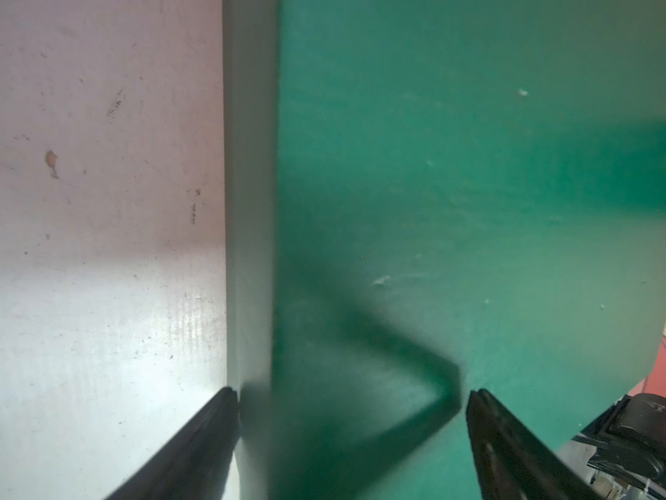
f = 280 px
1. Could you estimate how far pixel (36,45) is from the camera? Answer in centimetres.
12 cm.
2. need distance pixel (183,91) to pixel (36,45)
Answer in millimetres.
51 mm.
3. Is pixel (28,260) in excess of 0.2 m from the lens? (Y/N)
N.
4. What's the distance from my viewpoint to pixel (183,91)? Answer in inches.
6 in.
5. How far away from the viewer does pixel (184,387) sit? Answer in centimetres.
17 cm.
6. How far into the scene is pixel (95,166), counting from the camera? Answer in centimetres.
13 cm.
